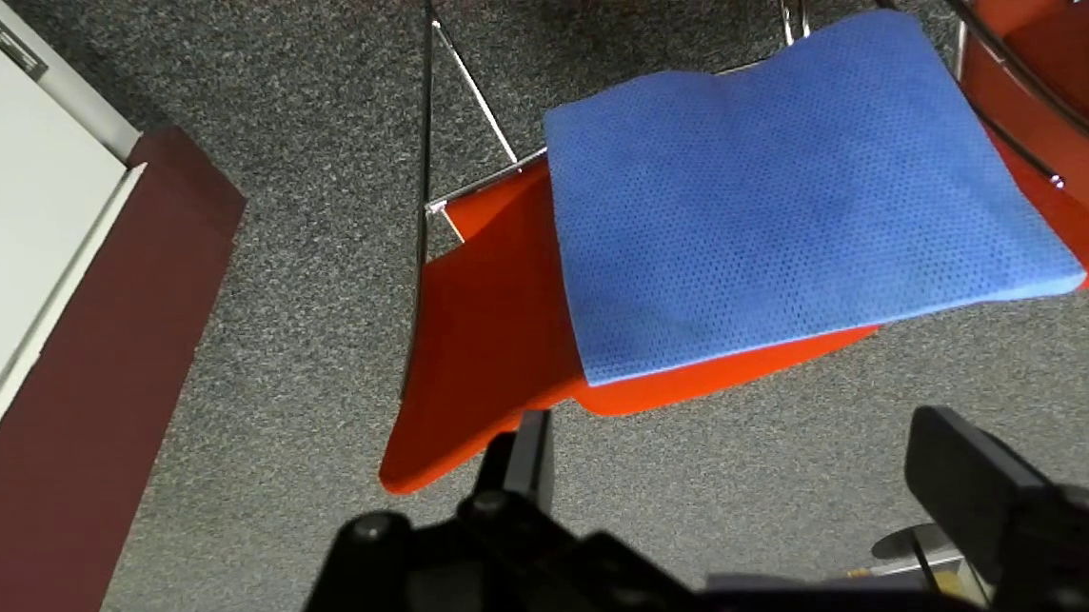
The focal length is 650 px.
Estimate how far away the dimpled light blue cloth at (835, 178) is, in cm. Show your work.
True size ≈ 23.7 cm
Edges: (558, 233), (993, 147)
Apparent size = √((993 − 558)² + (233 − 147)²) = 443 px
Distance = focal length × true size / apparent size = 650 × 23.7 / 443 = 34.8 cm
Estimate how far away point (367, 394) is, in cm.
154.0
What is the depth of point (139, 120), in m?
0.980
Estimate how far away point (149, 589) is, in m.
2.207
